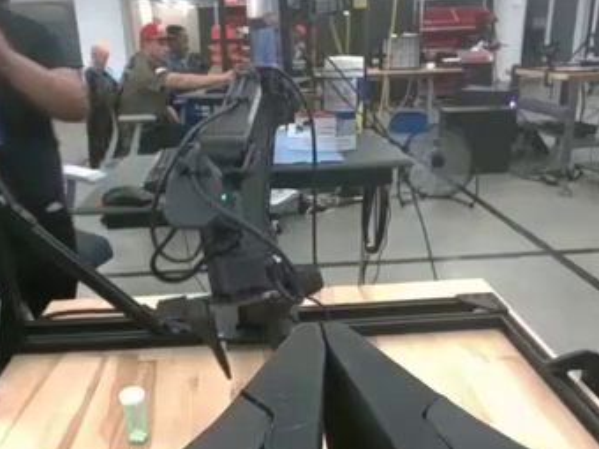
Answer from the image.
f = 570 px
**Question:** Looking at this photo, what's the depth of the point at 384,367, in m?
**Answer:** 0.085 m

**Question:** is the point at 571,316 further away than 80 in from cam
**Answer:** Yes

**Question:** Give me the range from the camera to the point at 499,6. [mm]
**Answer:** 4408 mm

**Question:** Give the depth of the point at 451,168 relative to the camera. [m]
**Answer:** 4.574 m

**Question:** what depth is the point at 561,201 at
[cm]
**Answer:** 441.4 cm

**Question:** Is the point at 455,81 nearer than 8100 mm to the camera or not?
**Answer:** Yes

